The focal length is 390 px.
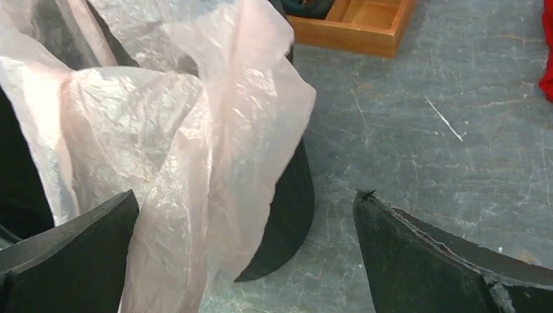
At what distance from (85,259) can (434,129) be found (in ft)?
1.42

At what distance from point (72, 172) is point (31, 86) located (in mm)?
43

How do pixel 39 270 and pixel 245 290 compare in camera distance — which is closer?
pixel 39 270

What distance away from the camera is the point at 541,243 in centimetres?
38.6

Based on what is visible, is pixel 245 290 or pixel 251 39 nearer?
pixel 251 39

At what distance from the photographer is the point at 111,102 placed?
16.2 cm

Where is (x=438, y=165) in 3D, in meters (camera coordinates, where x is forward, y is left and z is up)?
(0.440, -0.177, -0.010)

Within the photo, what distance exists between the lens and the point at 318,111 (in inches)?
19.91

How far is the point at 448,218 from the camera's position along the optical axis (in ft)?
1.36

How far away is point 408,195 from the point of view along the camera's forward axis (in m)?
0.43

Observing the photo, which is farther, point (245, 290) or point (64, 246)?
point (245, 290)

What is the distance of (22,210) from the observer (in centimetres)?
26.1

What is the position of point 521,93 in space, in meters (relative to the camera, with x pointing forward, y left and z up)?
(0.454, -0.274, 0.071)

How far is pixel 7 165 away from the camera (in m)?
0.27

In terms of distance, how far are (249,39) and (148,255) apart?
95mm

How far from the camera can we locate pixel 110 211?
4.58 inches

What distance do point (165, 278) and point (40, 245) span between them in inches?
2.29
